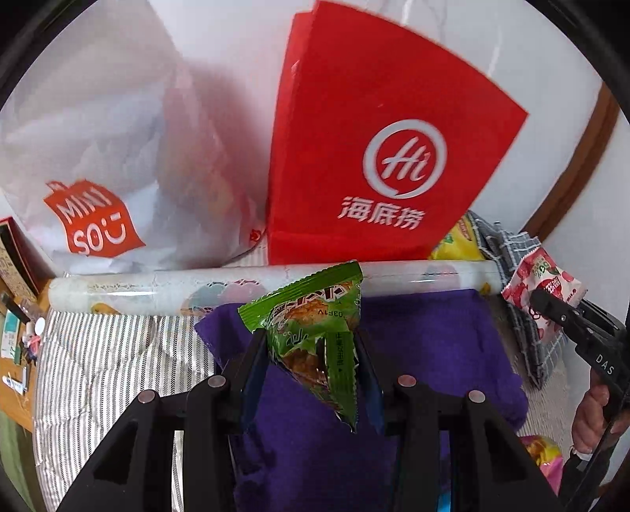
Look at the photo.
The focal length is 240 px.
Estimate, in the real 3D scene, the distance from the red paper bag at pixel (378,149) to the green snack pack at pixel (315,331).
Approximately 166mm.

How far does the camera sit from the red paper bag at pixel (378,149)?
Around 183mm.

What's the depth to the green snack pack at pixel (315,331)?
96mm or so.

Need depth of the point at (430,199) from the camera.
Roughly 229mm.

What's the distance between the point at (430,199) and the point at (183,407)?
About 268mm.

